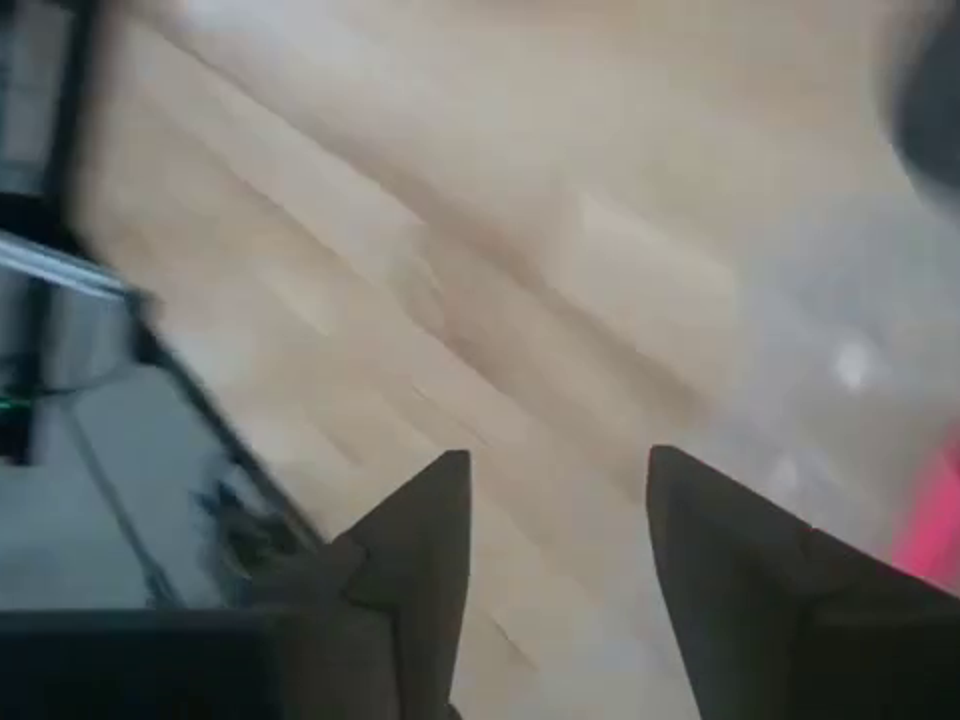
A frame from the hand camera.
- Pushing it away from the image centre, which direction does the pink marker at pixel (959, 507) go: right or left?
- right
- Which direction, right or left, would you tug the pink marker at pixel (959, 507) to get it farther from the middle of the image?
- right
